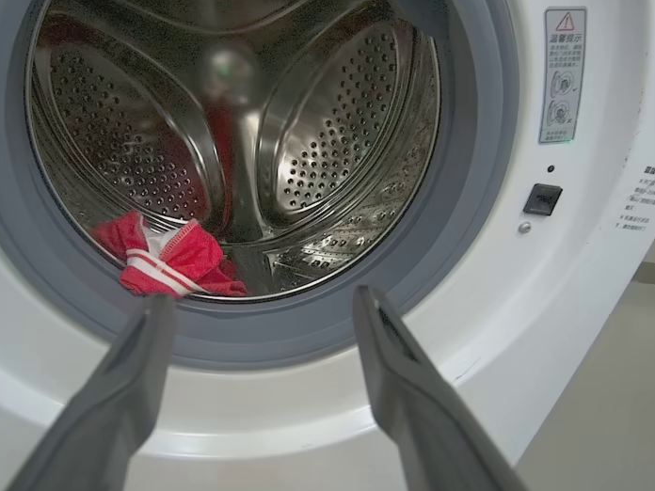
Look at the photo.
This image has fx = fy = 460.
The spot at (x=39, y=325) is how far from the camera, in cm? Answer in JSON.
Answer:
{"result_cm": 28.4}
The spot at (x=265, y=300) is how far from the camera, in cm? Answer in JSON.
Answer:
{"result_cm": 37.4}
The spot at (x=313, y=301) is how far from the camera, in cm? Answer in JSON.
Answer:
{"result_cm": 37.4}
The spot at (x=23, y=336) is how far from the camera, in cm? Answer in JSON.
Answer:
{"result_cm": 28.4}
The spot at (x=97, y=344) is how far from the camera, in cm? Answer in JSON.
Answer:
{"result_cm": 30.3}
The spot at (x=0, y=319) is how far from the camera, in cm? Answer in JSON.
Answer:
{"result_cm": 27.4}
